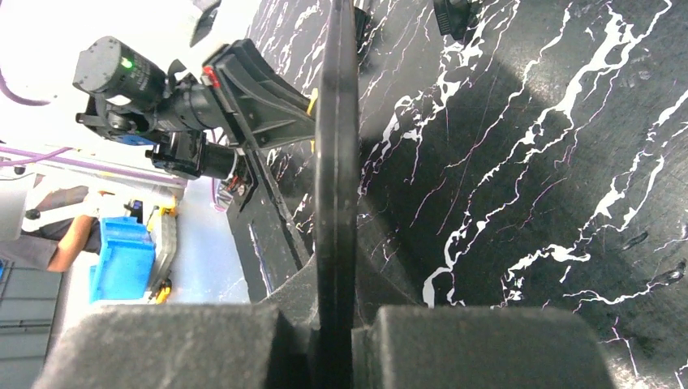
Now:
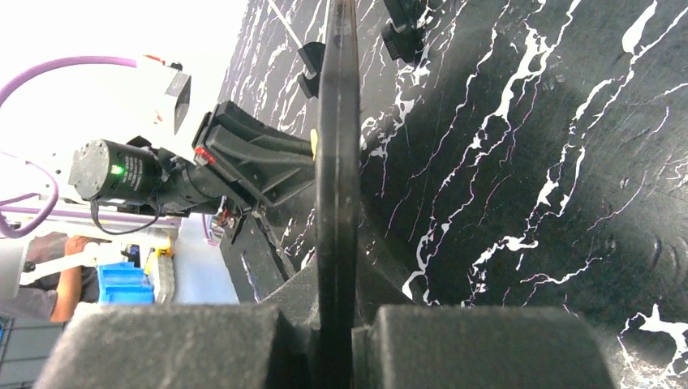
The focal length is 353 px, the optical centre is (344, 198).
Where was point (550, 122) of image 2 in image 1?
[624, 124]
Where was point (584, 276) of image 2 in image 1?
[642, 301]
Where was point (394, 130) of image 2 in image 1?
[433, 113]
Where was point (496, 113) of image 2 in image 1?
[557, 107]
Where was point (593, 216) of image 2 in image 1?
[663, 237]
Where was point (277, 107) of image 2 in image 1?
[300, 73]
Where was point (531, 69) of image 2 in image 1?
[609, 61]
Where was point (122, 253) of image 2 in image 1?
[124, 206]
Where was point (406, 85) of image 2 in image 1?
[452, 65]
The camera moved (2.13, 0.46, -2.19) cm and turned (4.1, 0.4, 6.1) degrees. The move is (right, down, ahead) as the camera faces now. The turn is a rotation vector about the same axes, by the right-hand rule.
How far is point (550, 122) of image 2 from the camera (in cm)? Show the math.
Same point in image 1: (624, 124)
Lens distortion: small
With the camera's turn undone = (624, 124) rotated by (-4.1, -0.4, -6.1) degrees = (608, 122)
Disparity in x = 608 - 550 = 58 px
Pixels from centre = 608 - 344 = 264 px
Depth = (focal length × move right - pixels from centre × move ahead) / disparity = (353 × 2.13 - 264 × (-2.19)) / 58 = (751.89 - (-578.16)) / 58 = 1330.05 / 58 = 22.9 cm
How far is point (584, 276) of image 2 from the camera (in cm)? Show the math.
Same point in image 1: (642, 301)
Lens distortion: small
With the camera's turn undone = (642, 301) rotated by (-4.1, -0.4, -6.1) degrees = (655, 295)
Disparity in x = 655 - 584 = 71 px
Pixels from centre = 655 - 344 = 311 px
Depth = (focal length × move right - pixels from centre × move ahead) / disparity = (353 × 2.13 - 311 × (-2.19)) / 71 = (751.89 - (-681.09)) / 71 = 1432.98 / 71 = 20.2 cm
